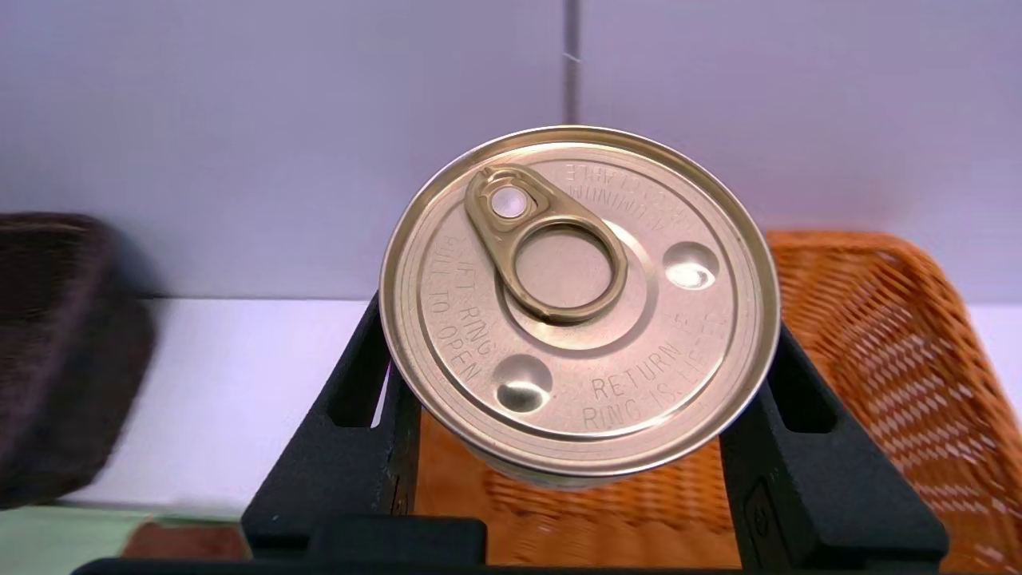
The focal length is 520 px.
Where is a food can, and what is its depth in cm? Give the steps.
Location: (580, 298)
Opposite edges: (393, 361), (764, 242)
Apparent span = sqrt((764 - 393)^2 + (361 - 242)^2) = 390 px
Physical span ≈ 6.9 cm
Distance = focal length * physical span / apparent span = 520 * 6.9 / 390 = 9.2 cm
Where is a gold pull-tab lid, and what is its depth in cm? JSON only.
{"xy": [509, 214], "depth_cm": 9.5}
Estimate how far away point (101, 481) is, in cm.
35.1
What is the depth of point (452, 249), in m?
0.093
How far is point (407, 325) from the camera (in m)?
0.087
